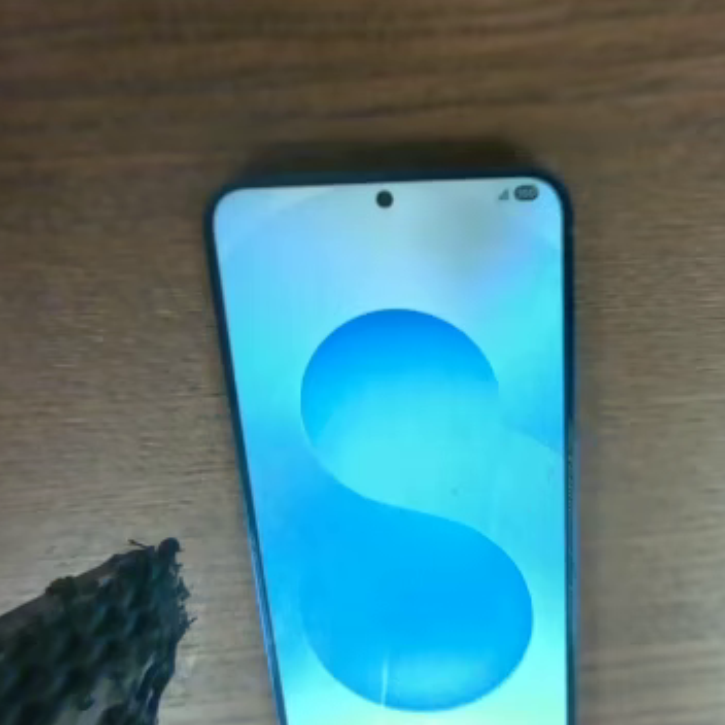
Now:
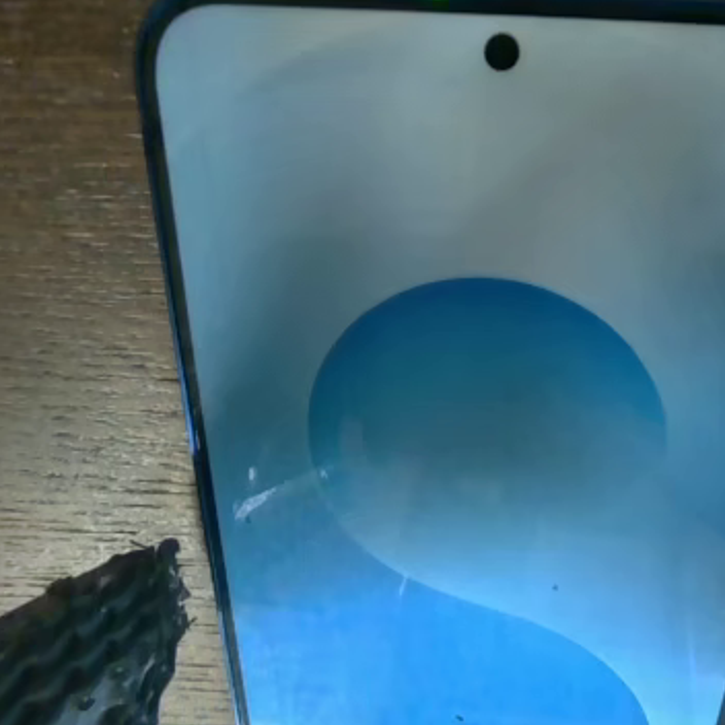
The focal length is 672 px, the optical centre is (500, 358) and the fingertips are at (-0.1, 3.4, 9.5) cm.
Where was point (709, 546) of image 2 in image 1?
[536, 453]
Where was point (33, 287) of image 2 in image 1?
[136, 346]
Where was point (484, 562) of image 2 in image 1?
[409, 482]
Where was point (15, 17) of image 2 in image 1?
[132, 202]
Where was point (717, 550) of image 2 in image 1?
[541, 455]
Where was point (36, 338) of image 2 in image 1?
[135, 378]
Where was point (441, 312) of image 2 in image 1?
[370, 334]
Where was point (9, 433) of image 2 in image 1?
[110, 442]
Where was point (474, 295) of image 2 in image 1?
[387, 324]
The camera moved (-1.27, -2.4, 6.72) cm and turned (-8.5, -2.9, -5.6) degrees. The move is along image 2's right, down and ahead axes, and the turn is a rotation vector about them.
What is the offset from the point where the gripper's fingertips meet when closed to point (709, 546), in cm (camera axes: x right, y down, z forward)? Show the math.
Same point in image 1: (536, 453)
Lens distortion: small
With the camera's turn undone = (536, 453) rotated by (8.5, 2.9, 5.6) degrees = (565, 358)
Shift in y = 358 − 546 = -188 px
Pixels from centre = 358 − 358 = 0 px
Depth = (focal length × move down − pixels from centre × move ahead) ÷ shift = (672 × (-2.4) − 0 × 6.72) ÷ (-188) = (-1612.8 − 0) ÷ (-188) = -1612.8 ÷ (-188) = 8.6 cm
Right of the camera = (x − centre x) × depth ÷ focal length = (709 − 500) × 8.6 ÷ 672 = 2.7 cm
Down from the camera = (y − centre y) × depth ÷ focal length = (546 − 358) × 8.6 ÷ 672 = 2.4 cm
From the fingertips = (right, down, depth) − fingertips = (2.7, 2.4, 8.6) − (-0.1, 3.4, 9.5) = (2.8, -1.0, -0.9) cm
Between the fingers? maybe
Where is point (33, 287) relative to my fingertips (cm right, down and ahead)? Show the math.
Same point in image 1: (136, 346)
Lens distortion: small
With the camera's turn undone = (136, 346) rotated by (8.5, 2.9, 5.6) degrees = (181, 213)
Shift in x = 181 − 33 = 148 px
Pixels from centre = 181 − 500 = -319 px
Depth = (focal length × move right − pixels from centre × move ahead) ÷ shift = (672 × (-1.27) − (-319) × 6.72) ÷ 148 = (-853.44 − (-2143.68)) ÷ 148 = 1290.24 ÷ 148 = 8.7 cm
Right of the camera = (x − centre x) × depth ÷ focal length = (33 − 500) × 8.7 ÷ 672 = -6.0 cm
Down from the camera = (y − centre y) × depth ÷ focal length = (287 − 358) × 8.7 ÷ 672 = -0.9 cm
From the fingertips = (right, down, depth) − fingertips = (-6.0, -0.9, 8.7) − (-0.1, 3.4, 9.5) = (-5.9, -4.3, -0.8) cm
Between the fingers? no
